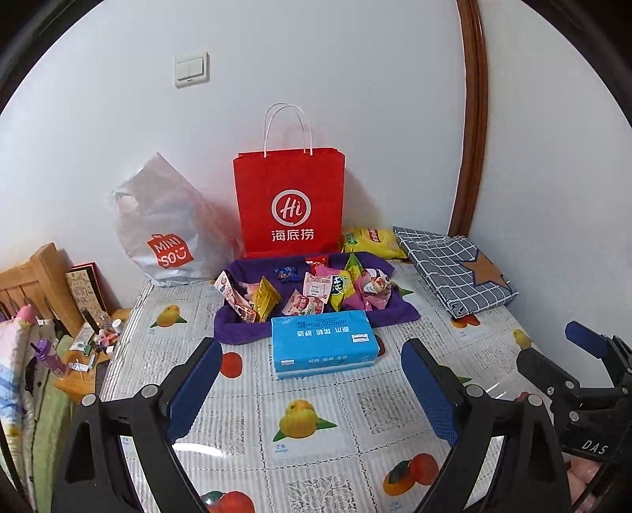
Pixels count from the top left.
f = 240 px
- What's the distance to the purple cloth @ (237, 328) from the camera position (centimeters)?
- 39.2 centimeters.
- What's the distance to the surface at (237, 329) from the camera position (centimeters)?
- 39.1 centimeters.
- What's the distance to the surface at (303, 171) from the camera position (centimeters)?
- 46.3 centimeters.
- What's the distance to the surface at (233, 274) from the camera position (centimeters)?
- 52.0 centimeters.
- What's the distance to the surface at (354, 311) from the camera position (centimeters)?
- 39.2 centimeters.
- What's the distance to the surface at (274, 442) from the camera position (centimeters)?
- 26.4 centimeters.
